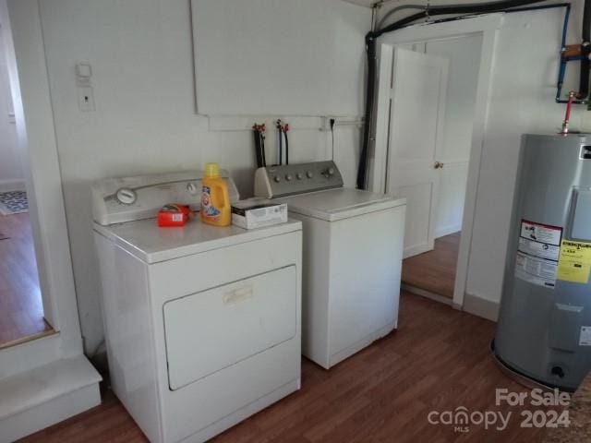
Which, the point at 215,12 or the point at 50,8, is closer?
the point at 50,8

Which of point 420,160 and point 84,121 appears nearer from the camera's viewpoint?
point 84,121

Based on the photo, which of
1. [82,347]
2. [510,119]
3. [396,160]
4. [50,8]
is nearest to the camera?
[50,8]

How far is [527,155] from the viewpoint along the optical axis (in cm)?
203

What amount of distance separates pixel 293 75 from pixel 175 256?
1700mm

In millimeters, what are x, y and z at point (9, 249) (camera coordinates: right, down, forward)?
(-2472, 244, 3533)

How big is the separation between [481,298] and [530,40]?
1661 mm

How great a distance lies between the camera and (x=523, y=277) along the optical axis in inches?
82.6

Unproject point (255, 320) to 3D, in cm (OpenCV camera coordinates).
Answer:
(-18, 44, 180)

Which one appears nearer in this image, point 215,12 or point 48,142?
point 48,142

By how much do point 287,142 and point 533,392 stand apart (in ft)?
6.61

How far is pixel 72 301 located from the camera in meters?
2.03

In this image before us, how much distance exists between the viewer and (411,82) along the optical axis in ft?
11.0

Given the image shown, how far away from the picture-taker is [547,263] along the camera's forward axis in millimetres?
1981

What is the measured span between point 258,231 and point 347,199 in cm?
79

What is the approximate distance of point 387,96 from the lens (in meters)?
3.22

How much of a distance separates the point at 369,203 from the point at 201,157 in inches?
39.4

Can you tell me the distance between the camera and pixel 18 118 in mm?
1896

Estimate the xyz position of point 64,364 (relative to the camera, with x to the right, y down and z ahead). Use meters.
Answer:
(-1.14, 0.70, 2.01)

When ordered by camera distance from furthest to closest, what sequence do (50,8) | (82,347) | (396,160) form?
1. (396,160)
2. (82,347)
3. (50,8)

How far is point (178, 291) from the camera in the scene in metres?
1.52

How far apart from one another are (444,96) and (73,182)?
3.20 metres

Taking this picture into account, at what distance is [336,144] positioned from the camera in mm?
3139
